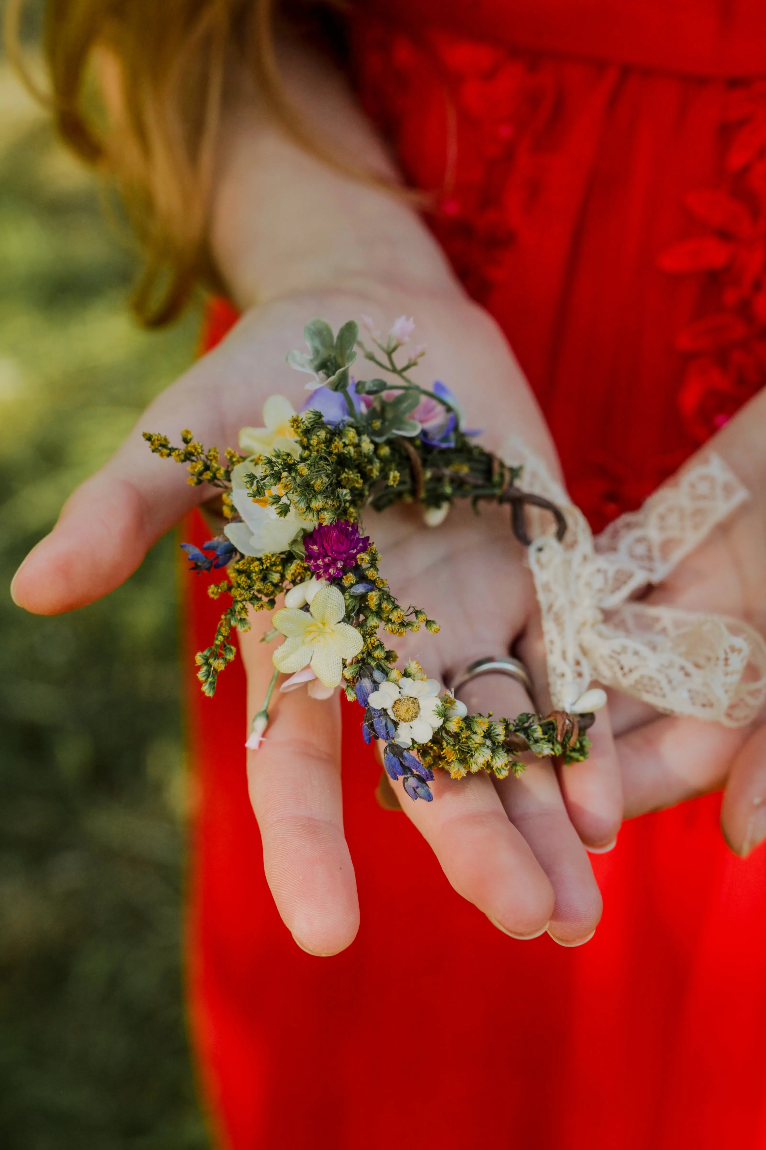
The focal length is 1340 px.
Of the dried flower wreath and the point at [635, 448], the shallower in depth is the dried flower wreath.
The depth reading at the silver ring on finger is 32.6 cm.
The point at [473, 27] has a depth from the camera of 38.2 cm.
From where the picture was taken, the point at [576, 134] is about 37.9 cm away.
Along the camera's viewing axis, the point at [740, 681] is 34.0 cm out.
